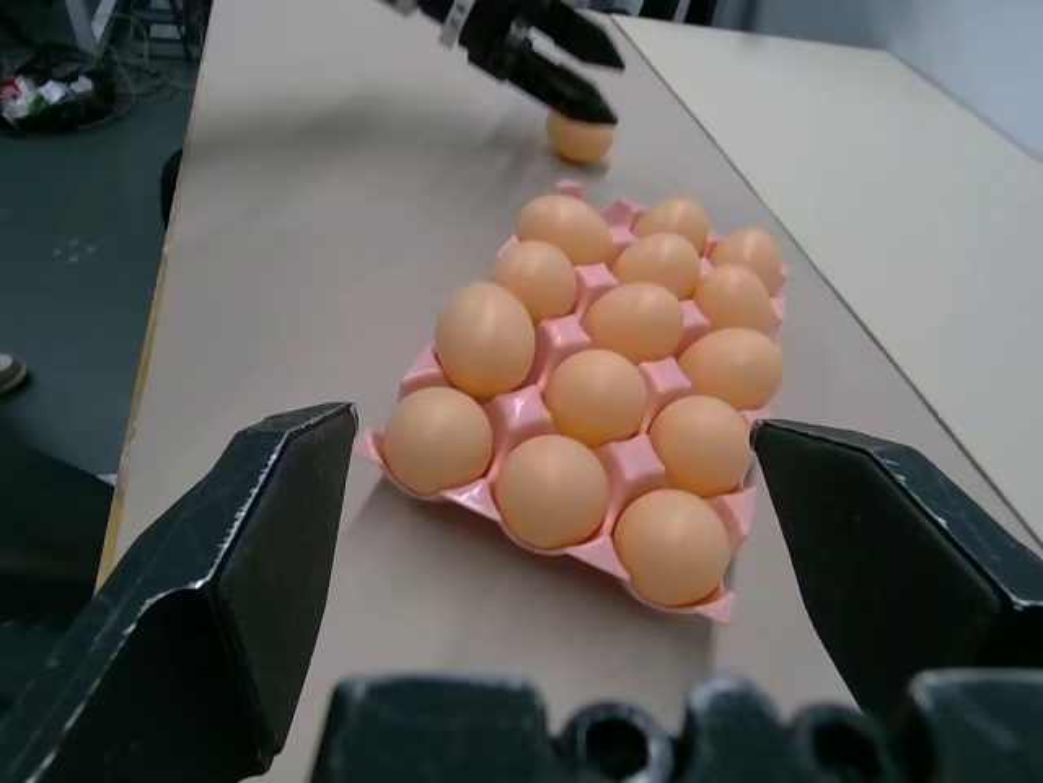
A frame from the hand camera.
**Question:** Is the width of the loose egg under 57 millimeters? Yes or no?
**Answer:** yes

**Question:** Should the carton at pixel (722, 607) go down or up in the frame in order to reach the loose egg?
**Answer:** up

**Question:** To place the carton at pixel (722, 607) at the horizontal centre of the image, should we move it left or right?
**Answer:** left

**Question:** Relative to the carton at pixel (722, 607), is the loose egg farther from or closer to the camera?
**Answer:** farther

